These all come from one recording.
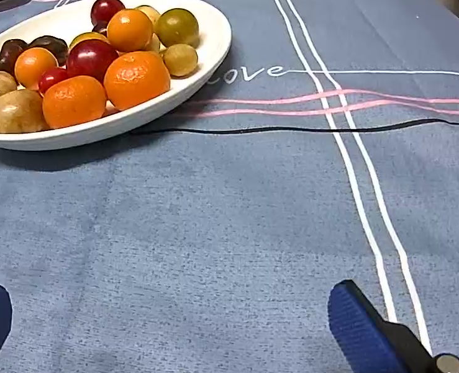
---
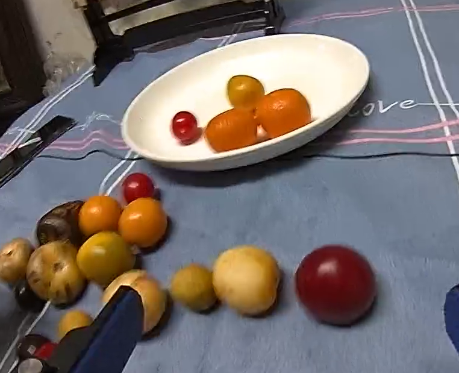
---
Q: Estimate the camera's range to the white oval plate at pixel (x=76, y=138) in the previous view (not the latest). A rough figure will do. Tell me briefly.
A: It's roughly 215 millimeters from the lens.
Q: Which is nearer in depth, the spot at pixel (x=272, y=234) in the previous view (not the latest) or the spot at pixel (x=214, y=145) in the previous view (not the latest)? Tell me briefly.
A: The closer one is the spot at pixel (x=272, y=234) in the previous view (not the latest).
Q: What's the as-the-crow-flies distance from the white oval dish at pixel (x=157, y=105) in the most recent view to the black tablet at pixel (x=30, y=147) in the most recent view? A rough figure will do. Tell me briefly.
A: 228 millimeters or so.
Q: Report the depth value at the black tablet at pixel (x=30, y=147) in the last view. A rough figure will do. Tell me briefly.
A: 495 millimeters from the camera.
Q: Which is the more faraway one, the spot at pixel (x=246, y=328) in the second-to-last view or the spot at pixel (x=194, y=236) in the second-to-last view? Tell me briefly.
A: The spot at pixel (x=194, y=236) in the second-to-last view is the more distant one.
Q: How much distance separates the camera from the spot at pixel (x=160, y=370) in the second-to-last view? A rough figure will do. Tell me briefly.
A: Maybe 144 millimeters.
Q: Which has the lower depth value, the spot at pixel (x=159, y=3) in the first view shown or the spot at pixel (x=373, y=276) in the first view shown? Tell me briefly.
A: It looks like the spot at pixel (x=373, y=276) in the first view shown is nearer.
